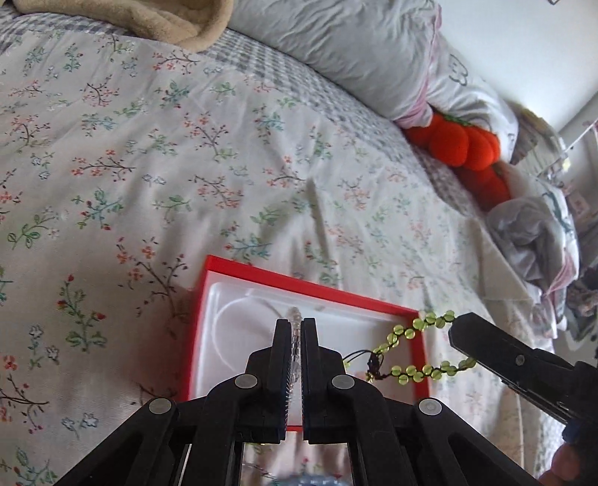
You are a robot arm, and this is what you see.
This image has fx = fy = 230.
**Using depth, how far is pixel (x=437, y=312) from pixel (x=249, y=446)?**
294 mm

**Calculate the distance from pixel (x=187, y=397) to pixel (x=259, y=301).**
81 mm

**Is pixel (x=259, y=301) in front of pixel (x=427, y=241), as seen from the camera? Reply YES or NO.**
YES

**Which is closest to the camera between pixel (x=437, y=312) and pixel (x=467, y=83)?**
Pixel (x=437, y=312)

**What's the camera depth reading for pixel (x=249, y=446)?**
152 mm

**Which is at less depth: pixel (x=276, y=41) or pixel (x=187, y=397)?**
Pixel (x=187, y=397)

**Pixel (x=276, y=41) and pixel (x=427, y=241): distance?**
534 mm

